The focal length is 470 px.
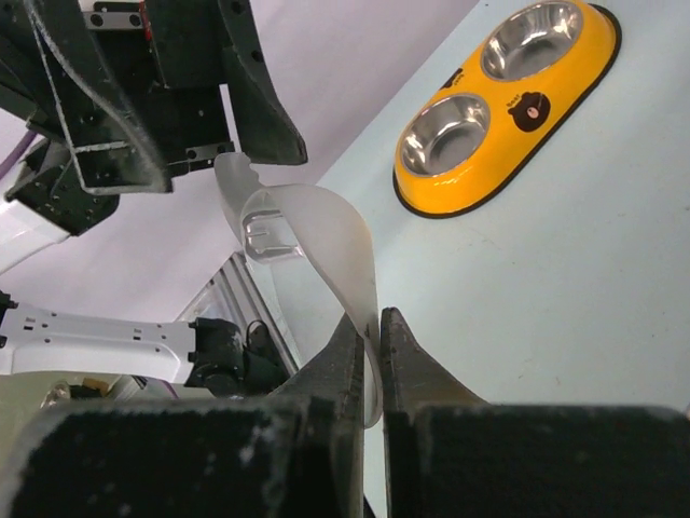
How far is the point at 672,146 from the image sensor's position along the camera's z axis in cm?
47.0

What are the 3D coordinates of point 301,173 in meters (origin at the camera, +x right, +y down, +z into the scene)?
(-0.080, -0.161, 0.880)

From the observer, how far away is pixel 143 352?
539 millimetres

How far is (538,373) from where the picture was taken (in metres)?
0.456

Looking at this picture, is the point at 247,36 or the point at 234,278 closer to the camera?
the point at 247,36

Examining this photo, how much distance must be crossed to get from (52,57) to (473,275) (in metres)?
0.454

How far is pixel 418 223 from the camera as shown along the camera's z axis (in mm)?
653

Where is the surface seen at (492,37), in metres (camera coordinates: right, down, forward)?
(0.213, -0.321, 0.656)

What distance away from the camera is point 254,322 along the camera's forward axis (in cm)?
78.0

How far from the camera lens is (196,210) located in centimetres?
83.9

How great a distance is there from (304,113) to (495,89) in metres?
0.342

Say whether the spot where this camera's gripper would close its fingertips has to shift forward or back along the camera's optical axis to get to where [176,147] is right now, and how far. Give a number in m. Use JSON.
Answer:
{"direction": "forward", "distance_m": 0.145}

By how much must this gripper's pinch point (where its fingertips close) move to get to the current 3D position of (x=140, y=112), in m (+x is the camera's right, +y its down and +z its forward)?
(-0.129, -0.104, 0.132)

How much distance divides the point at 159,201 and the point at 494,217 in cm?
55.2

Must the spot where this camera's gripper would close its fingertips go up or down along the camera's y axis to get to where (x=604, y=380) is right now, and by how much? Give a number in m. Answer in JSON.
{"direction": "down", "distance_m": 0.095}

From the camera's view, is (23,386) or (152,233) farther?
(152,233)

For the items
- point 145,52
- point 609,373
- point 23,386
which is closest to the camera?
point 145,52

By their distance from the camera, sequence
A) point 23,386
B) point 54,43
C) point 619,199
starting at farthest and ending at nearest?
point 23,386 > point 619,199 > point 54,43

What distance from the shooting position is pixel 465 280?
0.561 meters

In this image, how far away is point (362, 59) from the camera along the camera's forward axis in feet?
2.638

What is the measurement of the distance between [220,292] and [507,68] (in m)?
0.621

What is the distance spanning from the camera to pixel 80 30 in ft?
0.770

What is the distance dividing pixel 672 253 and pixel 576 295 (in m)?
0.097

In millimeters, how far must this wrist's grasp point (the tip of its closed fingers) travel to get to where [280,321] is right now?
612

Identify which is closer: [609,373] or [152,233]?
[609,373]

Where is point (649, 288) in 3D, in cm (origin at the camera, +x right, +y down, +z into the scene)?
(29.3, 2.9, 42.4)

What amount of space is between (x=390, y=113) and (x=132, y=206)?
0.466 metres
